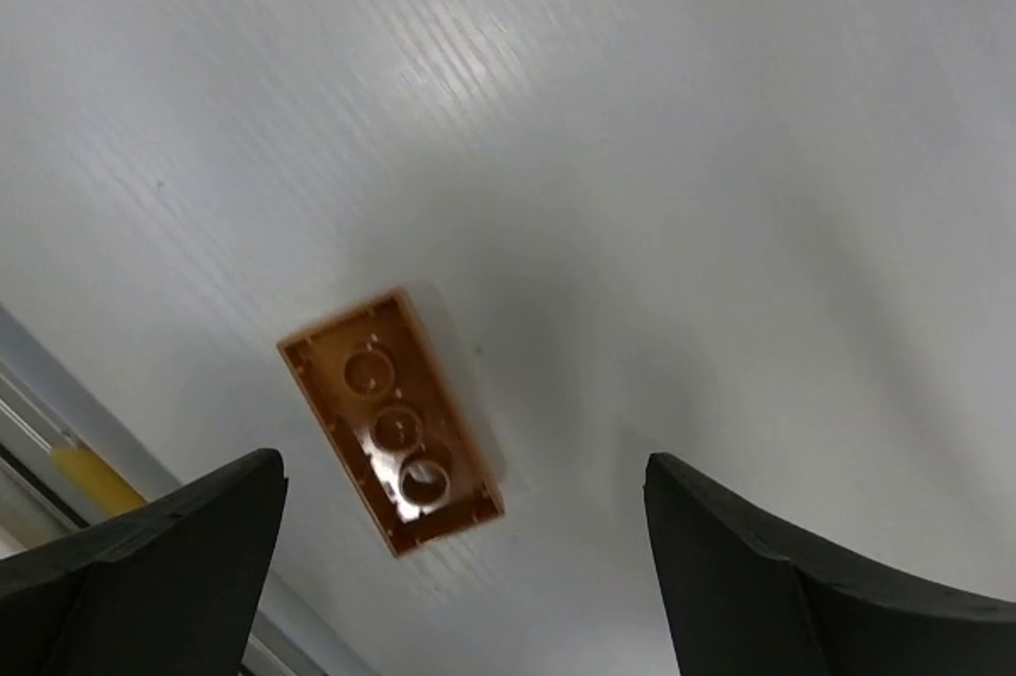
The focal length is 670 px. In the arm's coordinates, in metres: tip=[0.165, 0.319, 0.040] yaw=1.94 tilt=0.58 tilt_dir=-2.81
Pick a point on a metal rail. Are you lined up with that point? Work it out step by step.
Metal rail: pixel (84, 490)
Going straight down, the gripper lands at: (462, 435)
Offset right in the picture: about -0.103 m
Offset up in the picture: about -0.019 m
Picture right, in the arm's axes = (cos(yaw), sin(yaw)) = (cos(1.94), sin(1.94)) = (-0.361, 0.933)
Picture up, in the arm's axes = (-sin(yaw), cos(yaw)) = (-0.933, -0.361)
Move = offset right * picture right + offset up * picture up = -0.103 * (-0.361, 0.933) + (-0.019) * (-0.933, -0.361) = (0.055, -0.089) m
Goal = tip + move = (0.165, 0.319) + (0.055, -0.089) = (0.220, 0.230) m
Length of the move = sqrt(0.055^2 + (-0.089)^2) = 0.105 m
Lined up (within 0.02 m)? 0.105 >= 0.02, so no
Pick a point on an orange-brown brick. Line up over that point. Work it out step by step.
Orange-brown brick: pixel (391, 423)
Going straight down, the gripper lands at: (462, 435)
Offset right in the picture: about -0.018 m
Offset up in the picture: about 0.004 m
Picture right, in the arm's axes = (cos(yaw), sin(yaw)) = (cos(1.94), sin(1.94)) = (-0.361, 0.933)
Picture up, in the arm's axes = (-sin(yaw), cos(yaw)) = (-0.933, -0.361)
Move = offset right * picture right + offset up * picture up = -0.018 * (-0.361, 0.933) + 0.004 * (-0.933, -0.361) = (0.003, -0.018) m
Goal = tip + move = (0.165, 0.319) + (0.003, -0.018) = (0.168, 0.301) m
Length of the move = sqrt(0.003^2 + (-0.018)^2) = 0.018 m
Lined up before moving (within 0.02 m)? 0.018 < 0.02, so yes
